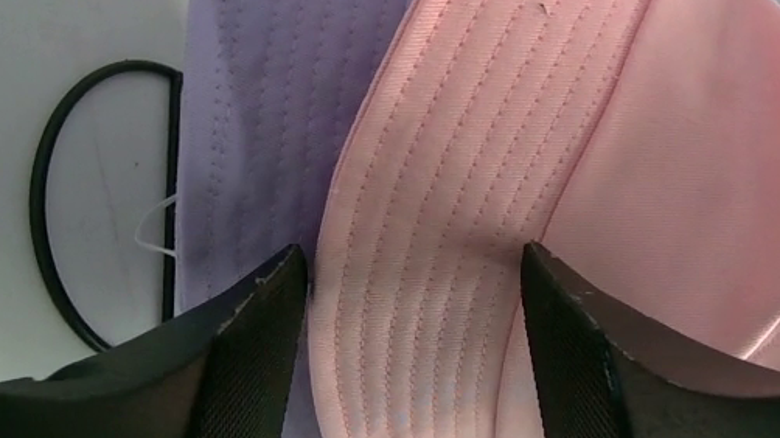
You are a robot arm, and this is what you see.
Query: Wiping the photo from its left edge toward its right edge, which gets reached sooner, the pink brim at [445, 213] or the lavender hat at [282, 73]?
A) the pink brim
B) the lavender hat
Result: B
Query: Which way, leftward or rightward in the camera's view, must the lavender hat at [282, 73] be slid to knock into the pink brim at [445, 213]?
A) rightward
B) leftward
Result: A
